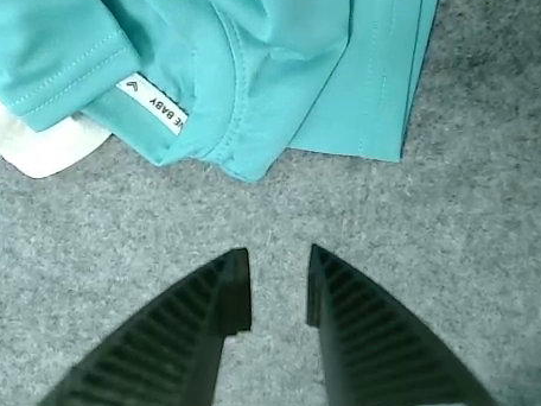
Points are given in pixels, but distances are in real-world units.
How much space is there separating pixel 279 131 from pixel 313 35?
43mm

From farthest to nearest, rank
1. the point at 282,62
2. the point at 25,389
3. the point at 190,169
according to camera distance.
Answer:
the point at 25,389
the point at 190,169
the point at 282,62

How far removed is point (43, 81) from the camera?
218 millimetres

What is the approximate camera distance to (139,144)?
0.24 m

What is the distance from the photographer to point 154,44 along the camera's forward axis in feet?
0.74

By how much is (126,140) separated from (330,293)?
0.15 metres

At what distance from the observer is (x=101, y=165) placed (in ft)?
0.85

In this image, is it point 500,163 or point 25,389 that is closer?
point 500,163

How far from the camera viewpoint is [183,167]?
0.25m

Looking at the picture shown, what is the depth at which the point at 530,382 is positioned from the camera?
0.24 metres

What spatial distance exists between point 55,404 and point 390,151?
0.569ft

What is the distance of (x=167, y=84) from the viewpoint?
0.777 feet

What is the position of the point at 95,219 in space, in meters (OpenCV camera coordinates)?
(-0.085, 0.008, 0.265)

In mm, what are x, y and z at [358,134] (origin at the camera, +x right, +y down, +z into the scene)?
(38, -29, 228)

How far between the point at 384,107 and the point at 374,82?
0.01 meters

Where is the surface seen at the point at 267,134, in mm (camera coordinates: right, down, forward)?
(-1, -29, 229)

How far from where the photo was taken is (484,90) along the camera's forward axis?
8.64 inches

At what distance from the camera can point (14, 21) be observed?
0.657 feet

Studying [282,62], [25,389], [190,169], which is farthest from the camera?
[25,389]

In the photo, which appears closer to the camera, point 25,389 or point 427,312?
point 427,312

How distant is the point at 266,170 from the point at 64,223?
0.353 feet

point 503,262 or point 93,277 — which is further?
point 93,277

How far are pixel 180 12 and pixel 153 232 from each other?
0.10m
